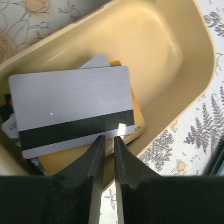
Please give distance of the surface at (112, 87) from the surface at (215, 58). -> 99 millimeters.
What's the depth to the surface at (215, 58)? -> 176 millimeters.
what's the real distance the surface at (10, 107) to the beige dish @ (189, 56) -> 167 millimeters.
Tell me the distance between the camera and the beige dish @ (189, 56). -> 198 millimeters.
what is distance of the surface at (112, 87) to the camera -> 150 millimeters.
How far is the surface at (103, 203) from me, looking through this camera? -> 183 millimeters.
